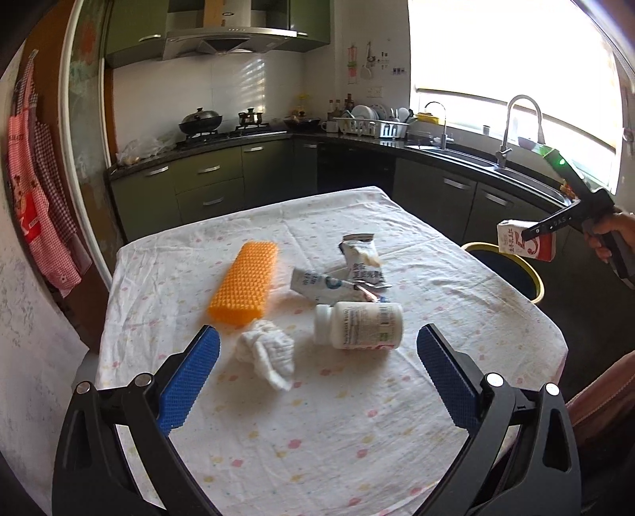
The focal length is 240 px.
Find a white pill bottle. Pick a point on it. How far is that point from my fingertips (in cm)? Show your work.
Where the fingertips would meet: pixel (314, 325), depth ≈ 13.1 cm
White pill bottle: pixel (349, 325), depth ≈ 21.0 cm
Ahead = object depth - fingertip depth = 21.0 - 13.1 = 7.9 cm
Right of the fingertips ≈ 3.1 cm
Down from the fingertips ≈ 2.1 cm
Total distance = sqrt(ahead^2 + right^2 + down^2) = sqrt(7.9^2 + 3.1^2 + 2.1^2) = 8.7 cm
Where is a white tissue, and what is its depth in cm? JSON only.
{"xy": [265, 346], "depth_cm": 19.4}
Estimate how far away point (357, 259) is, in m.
0.32
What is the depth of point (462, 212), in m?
0.82
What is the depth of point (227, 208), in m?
1.54
